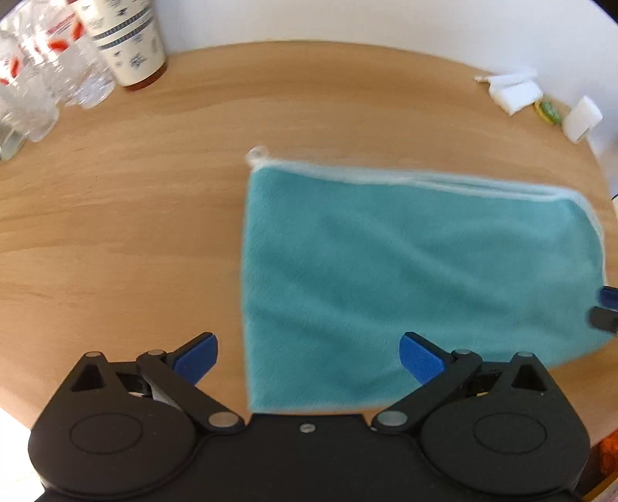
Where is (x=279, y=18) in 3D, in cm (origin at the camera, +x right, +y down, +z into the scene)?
(-3.5, -27.1, 23.7)

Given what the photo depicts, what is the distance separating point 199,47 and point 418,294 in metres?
0.362

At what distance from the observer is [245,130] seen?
0.221m

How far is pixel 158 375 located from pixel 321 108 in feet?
0.770

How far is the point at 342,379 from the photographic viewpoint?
0.159m

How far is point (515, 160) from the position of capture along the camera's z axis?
220 mm

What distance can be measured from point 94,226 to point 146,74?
187 millimetres

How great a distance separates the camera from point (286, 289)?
0.566 feet

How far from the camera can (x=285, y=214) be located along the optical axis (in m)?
0.188

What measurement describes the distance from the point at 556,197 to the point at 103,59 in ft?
1.606

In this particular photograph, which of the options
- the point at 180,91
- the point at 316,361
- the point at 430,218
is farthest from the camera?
the point at 180,91

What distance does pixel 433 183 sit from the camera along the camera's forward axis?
199 millimetres

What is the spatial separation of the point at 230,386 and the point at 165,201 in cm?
14.4

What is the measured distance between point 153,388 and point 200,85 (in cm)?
28.5

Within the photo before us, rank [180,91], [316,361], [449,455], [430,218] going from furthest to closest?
[180,91]
[430,218]
[316,361]
[449,455]

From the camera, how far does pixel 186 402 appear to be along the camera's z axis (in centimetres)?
6.3

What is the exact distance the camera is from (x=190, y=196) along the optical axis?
0.203 m

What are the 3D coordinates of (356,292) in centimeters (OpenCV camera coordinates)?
(2.7, 1.8, 17.3)

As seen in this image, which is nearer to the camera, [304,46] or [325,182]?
[325,182]

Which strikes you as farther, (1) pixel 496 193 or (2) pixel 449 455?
(1) pixel 496 193

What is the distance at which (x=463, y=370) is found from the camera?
3.07 inches

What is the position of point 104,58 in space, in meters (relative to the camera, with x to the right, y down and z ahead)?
(-0.224, -0.219, 0.192)
